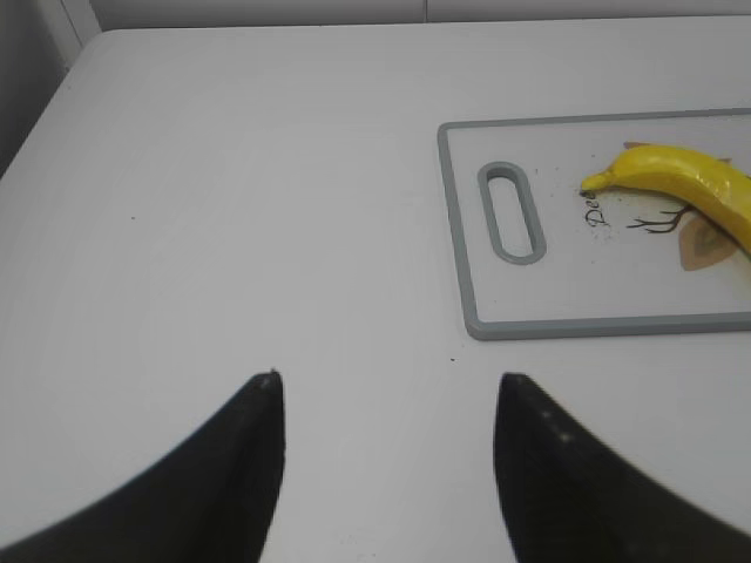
After mirroring the image horizontally, which of the two has the smaller x coordinate, the grey slot handle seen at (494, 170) or the banana?
Answer: the banana
For someone standing behind the camera and facing the same way, is the grey slot handle to their right or left of the banana?
Answer: left
